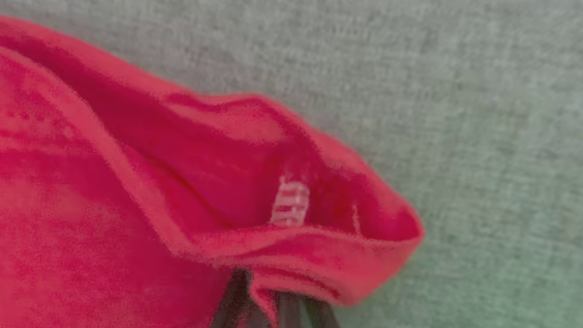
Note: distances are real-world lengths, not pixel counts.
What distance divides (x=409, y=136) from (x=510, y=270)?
0.097ft

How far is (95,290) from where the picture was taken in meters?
0.10

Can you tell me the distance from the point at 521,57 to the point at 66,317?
0.10 meters

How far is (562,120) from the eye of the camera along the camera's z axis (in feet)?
0.31

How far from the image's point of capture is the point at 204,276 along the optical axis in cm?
9.7

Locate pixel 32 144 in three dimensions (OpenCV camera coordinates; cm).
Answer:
(-5.4, -0.4, 10.3)

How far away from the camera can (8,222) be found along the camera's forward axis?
0.10 m

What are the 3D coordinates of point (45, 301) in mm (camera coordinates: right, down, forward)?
(-50, 28, 101)

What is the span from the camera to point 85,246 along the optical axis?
3.99 inches

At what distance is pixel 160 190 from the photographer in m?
0.10

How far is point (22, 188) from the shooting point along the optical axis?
103 millimetres

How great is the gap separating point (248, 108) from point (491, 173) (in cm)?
4.5

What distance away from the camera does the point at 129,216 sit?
101 millimetres

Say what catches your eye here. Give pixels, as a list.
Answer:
- garment [314, 221]

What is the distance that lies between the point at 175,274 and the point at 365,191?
0.133 ft
